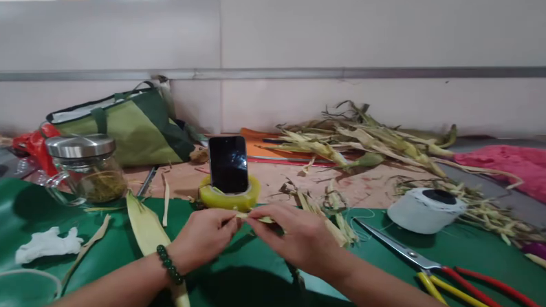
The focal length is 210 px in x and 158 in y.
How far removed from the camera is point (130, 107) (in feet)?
1.309

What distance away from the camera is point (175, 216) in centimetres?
36.5

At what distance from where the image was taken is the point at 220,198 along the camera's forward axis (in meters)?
0.402

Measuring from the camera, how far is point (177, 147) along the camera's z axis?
0.522 meters

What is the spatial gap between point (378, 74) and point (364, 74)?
0.133 ft

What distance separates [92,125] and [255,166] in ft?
1.296

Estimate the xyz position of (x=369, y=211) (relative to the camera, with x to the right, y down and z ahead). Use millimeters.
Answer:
(177, 150, 478)

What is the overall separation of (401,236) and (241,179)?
0.988 feet

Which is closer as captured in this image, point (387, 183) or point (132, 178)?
point (132, 178)

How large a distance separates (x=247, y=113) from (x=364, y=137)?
34.9 cm

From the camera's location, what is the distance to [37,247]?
245 mm

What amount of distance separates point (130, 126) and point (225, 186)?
26.9 centimetres

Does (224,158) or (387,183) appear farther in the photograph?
(387,183)

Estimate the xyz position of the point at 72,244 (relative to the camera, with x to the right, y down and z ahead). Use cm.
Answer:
(-31.3, 19.3, 26.7)

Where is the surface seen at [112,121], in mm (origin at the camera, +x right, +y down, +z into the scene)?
(-331, -91, 380)

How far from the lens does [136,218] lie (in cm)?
32.3

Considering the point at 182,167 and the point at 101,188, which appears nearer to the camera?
the point at 101,188

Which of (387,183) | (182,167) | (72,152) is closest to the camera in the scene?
(72,152)

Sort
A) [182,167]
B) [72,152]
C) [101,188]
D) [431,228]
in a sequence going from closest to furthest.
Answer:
[72,152] < [101,188] < [431,228] < [182,167]

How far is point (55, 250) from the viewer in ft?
0.812

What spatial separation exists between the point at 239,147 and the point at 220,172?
0.252ft

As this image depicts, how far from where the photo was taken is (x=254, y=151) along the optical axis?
63.3cm

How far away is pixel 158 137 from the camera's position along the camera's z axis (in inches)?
18.18
